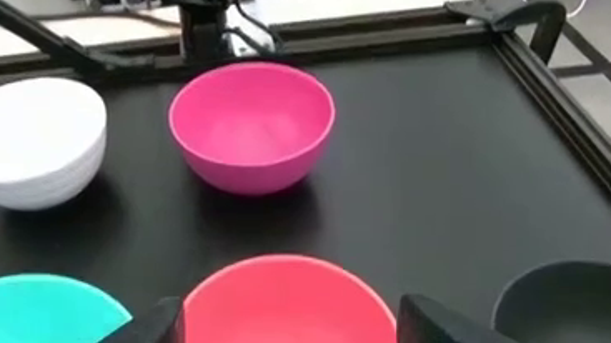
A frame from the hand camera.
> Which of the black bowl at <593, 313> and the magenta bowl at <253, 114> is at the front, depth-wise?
the black bowl
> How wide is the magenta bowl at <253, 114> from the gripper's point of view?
about 143 mm
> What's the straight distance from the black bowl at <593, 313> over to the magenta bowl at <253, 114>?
about 337 mm
